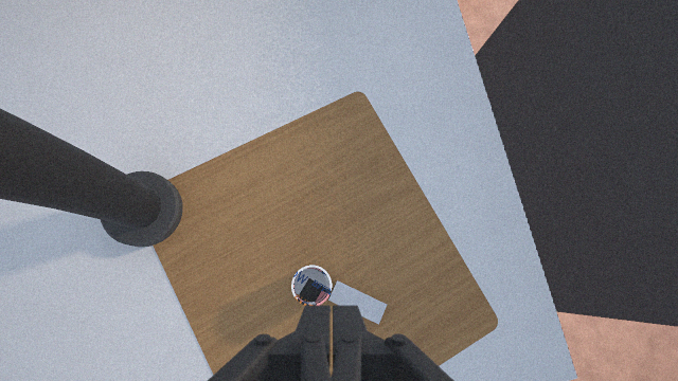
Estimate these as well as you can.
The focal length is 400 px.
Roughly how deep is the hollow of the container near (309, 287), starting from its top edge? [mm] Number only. 46
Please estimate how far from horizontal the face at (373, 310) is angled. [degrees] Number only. 0
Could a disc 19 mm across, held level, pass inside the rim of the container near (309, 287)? yes
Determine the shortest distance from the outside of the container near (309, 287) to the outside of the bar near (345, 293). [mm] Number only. 5
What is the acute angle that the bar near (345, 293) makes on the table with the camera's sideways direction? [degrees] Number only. 25
